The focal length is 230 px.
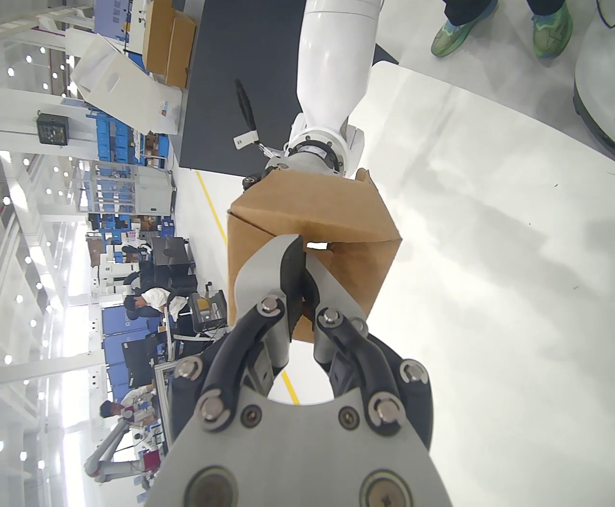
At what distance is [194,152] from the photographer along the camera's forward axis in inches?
37.08

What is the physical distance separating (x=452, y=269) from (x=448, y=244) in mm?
42

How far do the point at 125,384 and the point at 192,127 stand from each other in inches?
218.57

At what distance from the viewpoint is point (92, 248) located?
17.809 feet

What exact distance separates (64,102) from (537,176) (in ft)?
23.695

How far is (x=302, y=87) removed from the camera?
0.263 m

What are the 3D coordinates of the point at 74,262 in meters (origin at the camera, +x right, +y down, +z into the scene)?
(-5.805, 0.147, 5.584)

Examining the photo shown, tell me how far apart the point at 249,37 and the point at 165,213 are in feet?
17.843

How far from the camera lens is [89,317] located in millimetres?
5255

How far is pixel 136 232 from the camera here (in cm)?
517.4

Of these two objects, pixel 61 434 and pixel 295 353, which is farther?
pixel 61 434

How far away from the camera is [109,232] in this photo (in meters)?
5.215

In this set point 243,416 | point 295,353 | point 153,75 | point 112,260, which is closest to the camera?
point 243,416

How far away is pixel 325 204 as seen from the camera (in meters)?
0.145

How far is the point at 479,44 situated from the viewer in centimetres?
81.7

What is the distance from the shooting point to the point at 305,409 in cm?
6.1

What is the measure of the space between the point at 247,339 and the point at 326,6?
317 millimetres

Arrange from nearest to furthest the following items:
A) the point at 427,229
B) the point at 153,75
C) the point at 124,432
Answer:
1. the point at 427,229
2. the point at 153,75
3. the point at 124,432

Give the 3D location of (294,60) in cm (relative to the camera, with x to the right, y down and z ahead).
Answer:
(-2.2, -76.4, 86.1)

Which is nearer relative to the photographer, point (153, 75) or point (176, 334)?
point (153, 75)

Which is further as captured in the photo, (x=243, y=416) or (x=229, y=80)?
(x=229, y=80)

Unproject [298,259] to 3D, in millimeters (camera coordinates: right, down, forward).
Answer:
(-1, 1, 121)

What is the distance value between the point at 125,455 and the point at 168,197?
15.443 feet
